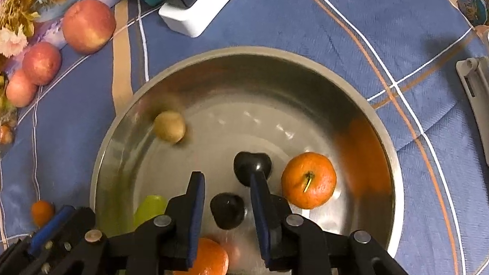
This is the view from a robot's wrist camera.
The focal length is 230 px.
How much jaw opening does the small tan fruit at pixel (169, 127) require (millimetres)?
29 millimetres
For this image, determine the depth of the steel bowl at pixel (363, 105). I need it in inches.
4.9 inches
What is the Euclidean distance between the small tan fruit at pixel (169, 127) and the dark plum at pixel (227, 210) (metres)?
0.080 metres
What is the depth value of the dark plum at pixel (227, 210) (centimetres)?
14.0 centimetres
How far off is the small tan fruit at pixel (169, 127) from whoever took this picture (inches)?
7.0 inches
